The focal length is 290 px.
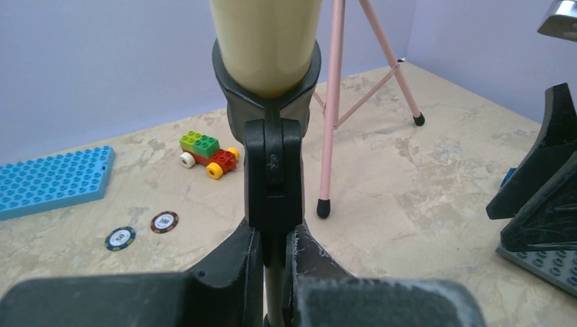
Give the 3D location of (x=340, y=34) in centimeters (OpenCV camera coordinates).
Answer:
(6.3, -17.5, 38.7)

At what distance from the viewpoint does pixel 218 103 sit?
27.53 inches

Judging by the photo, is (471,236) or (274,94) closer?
(274,94)

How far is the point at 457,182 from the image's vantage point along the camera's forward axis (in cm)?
46.5

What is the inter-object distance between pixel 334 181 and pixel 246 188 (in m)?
0.390

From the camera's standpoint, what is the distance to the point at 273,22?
0.269 feet

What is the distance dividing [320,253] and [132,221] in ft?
1.408

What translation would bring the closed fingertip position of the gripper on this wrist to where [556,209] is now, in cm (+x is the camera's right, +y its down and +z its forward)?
(16.2, 0.1, 2.0)

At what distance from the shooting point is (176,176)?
0.506m

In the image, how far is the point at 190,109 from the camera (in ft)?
2.228

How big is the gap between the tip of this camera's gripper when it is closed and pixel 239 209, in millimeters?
308

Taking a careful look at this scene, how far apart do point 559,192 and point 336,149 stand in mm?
389

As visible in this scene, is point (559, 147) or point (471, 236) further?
point (471, 236)

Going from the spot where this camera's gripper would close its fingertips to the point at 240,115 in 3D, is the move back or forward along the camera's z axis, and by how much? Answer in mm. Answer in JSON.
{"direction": "back", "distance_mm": 31}

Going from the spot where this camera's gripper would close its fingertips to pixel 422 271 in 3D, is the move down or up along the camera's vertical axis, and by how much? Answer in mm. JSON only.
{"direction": "down", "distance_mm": 104}

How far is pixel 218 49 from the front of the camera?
0.358 ft

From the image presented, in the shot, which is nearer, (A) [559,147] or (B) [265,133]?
(B) [265,133]

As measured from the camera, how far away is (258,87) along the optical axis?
0.104 metres

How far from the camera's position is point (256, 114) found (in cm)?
11.0

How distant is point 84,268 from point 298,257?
0.416 m

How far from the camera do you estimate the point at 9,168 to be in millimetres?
512

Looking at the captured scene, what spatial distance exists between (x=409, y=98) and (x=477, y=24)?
28.7 centimetres

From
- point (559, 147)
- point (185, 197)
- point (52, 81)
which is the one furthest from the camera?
point (52, 81)

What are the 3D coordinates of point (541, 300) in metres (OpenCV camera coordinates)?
(0.277, 0.149, 0.323)

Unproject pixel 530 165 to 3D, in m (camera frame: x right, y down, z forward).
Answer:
(0.199, -0.001, 0.242)

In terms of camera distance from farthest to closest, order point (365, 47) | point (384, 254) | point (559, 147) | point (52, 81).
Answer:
point (365, 47) > point (52, 81) > point (384, 254) > point (559, 147)

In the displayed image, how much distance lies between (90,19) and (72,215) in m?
0.345
